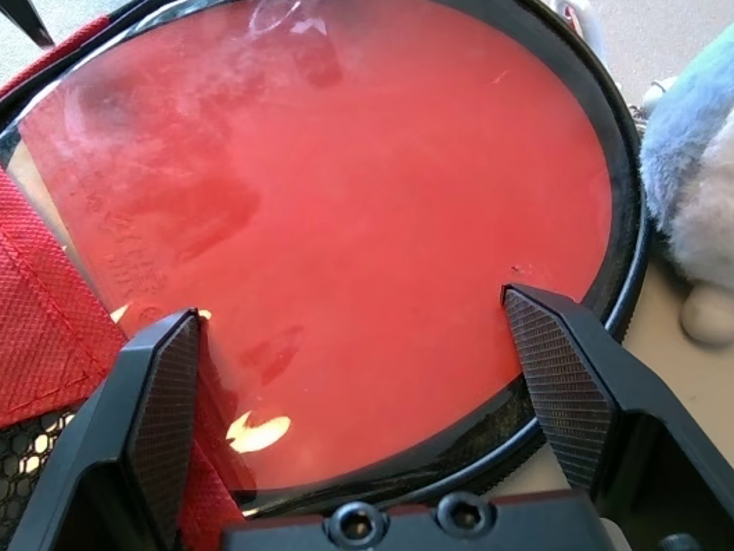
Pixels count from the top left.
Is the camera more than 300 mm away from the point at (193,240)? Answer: no
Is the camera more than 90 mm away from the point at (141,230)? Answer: yes
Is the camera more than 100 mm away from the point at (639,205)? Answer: yes
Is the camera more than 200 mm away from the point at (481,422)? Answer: no
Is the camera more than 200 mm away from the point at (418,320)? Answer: no
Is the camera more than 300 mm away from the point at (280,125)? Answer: no
